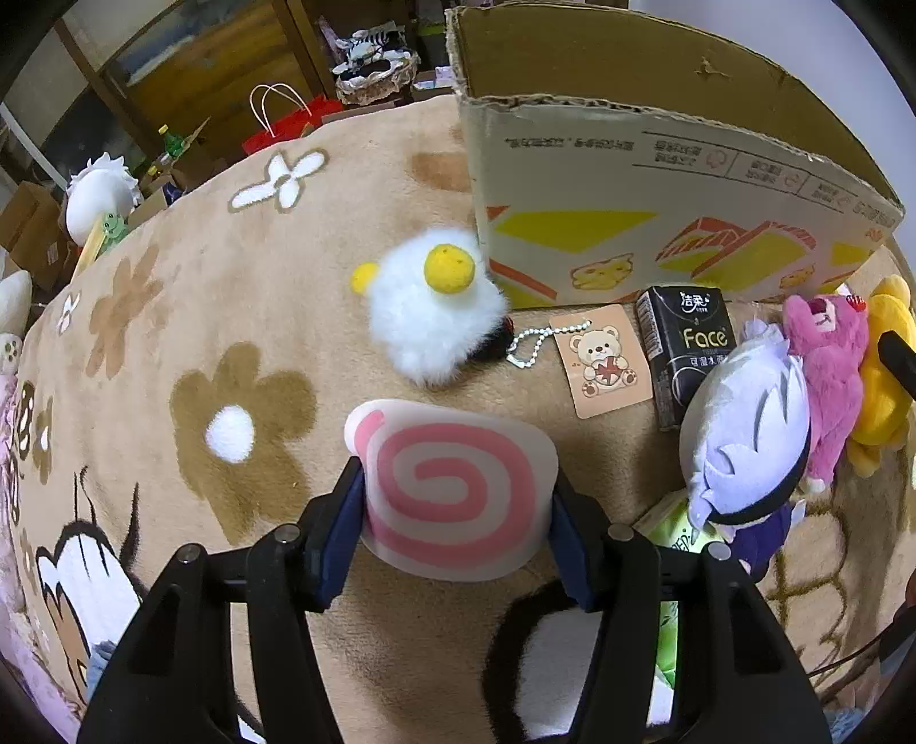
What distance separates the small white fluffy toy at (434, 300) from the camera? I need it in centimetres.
11.2 cm.
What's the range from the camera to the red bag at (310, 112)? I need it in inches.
I'd say 21.7 in.
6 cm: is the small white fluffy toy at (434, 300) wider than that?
No.
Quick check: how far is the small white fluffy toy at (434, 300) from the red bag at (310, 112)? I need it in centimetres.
Just about 75.3 cm.
